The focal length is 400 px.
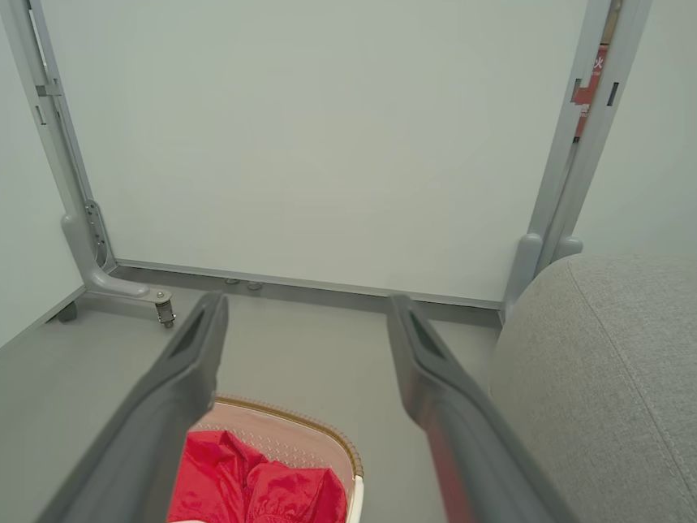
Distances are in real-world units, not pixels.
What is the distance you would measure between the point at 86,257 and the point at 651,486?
952 mm

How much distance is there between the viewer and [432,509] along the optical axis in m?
0.549

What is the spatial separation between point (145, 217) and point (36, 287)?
27.8 centimetres

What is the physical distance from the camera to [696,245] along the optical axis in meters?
0.751

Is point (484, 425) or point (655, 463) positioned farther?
point (655, 463)

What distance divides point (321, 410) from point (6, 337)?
604mm

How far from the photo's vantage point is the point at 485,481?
0.064 m

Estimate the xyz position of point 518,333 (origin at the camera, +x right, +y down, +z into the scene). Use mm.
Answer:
(204, 88, 513)

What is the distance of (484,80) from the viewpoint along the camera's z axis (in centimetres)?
68.2

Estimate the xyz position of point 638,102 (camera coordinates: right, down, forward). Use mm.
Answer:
(441, -243, 667)

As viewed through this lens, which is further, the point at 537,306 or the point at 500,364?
the point at 500,364

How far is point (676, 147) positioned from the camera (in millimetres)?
688

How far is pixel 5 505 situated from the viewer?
19.49 inches

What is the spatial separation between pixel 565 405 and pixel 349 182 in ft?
1.754

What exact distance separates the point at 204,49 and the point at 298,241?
1.342ft

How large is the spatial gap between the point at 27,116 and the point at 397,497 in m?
0.895

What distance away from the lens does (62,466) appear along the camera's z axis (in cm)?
55.3

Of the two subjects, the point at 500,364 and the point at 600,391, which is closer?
the point at 600,391

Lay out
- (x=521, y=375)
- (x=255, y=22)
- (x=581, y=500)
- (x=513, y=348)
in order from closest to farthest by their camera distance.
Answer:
(x=581, y=500)
(x=521, y=375)
(x=513, y=348)
(x=255, y=22)

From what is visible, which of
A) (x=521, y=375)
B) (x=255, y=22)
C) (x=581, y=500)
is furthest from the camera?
(x=255, y=22)

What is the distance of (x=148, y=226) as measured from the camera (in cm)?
90.1

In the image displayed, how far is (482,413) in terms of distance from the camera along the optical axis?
75 millimetres

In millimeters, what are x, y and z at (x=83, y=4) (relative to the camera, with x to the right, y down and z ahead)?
(-494, -486, 682)
